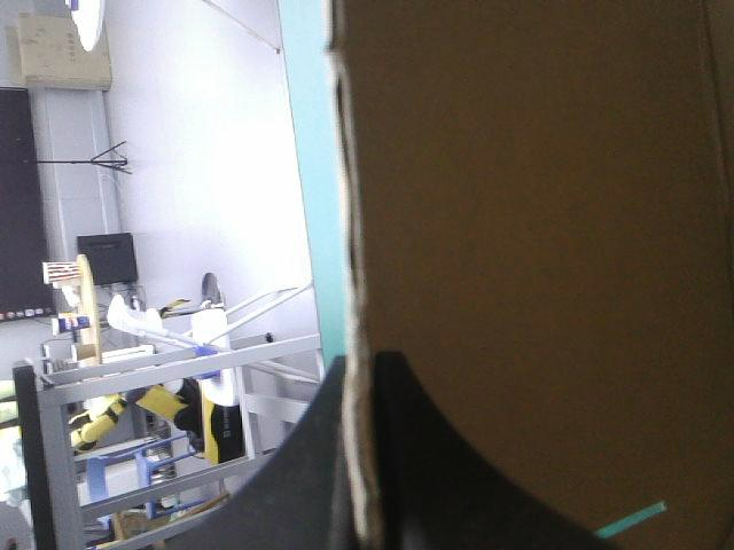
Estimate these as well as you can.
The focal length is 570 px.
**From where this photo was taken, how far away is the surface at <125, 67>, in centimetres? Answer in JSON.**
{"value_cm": 481.0}

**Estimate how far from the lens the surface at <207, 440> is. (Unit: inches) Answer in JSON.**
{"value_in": 124.0}

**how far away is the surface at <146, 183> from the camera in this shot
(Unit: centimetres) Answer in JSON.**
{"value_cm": 466.4}

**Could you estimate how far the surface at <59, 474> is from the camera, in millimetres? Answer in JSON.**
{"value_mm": 1606}

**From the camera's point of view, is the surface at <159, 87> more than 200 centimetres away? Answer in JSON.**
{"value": true}

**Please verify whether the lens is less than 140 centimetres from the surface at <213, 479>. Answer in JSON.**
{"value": false}

